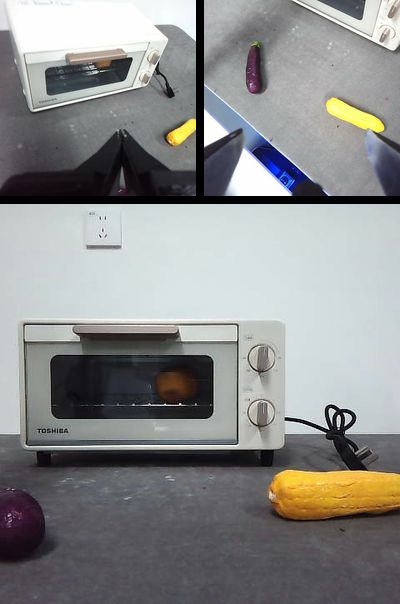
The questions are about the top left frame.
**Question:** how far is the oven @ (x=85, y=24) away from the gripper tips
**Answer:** The gap is 38.1 centimeters.

